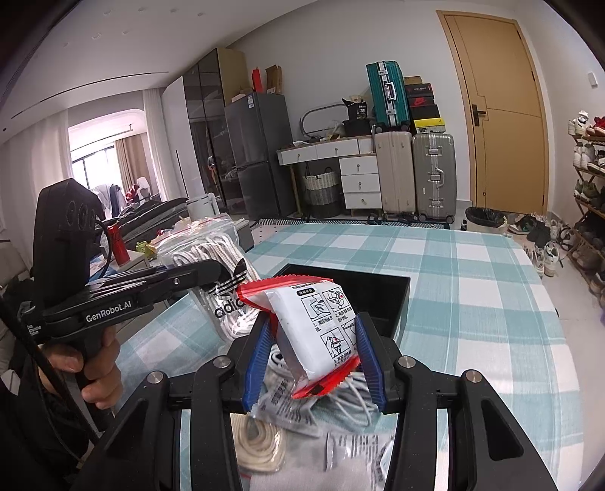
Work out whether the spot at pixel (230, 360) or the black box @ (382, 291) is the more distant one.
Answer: black box @ (382, 291)
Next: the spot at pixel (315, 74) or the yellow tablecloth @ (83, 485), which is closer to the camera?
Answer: Can't see any yellow tablecloth.
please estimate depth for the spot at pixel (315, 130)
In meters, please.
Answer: 2.20
